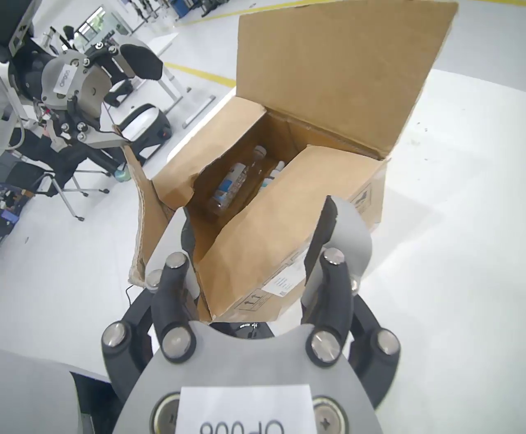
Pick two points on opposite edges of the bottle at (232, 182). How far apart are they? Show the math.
Physical size ~ 17.9 cm
Edge pixels: (209, 209), (264, 149)
Size in the image = sqrt((264 - 209)**2 + (209 - 149)**2) = 81 px
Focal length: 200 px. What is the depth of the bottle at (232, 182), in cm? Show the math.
Depth = focal length * physical size / size in the image = 200 * 17.9 / 81 = 44.2 cm
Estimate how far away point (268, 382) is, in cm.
4.9
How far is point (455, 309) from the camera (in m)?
0.218
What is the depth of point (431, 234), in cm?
26.2
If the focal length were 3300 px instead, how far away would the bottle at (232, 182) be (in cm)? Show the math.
Depth = focal length * physical size / size in the image = 3300 * 17.9 / 81 = 729.3 cm
